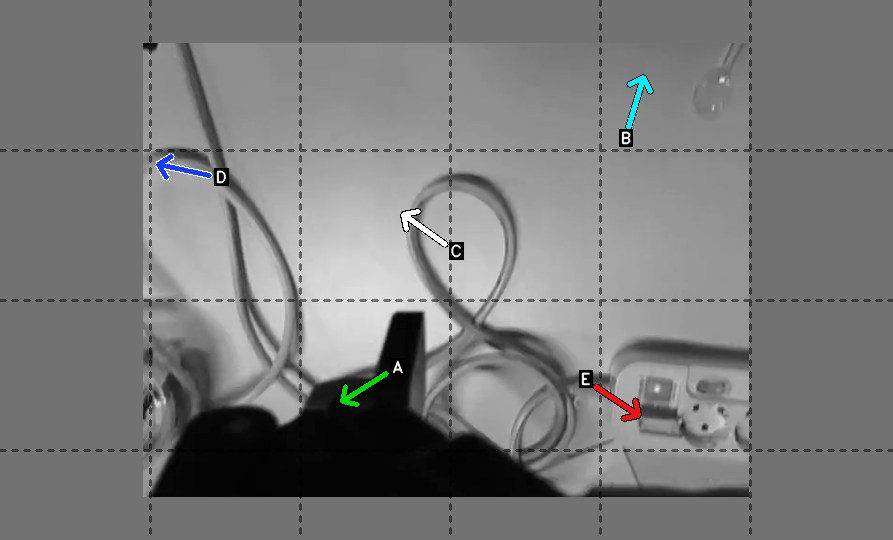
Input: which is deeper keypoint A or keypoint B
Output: keypoint B
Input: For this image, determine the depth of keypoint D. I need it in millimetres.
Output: 595
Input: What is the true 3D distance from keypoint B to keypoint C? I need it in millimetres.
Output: 222
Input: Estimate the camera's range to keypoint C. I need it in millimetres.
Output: 578
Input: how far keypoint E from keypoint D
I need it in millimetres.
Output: 447
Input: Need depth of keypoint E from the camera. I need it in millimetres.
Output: 543
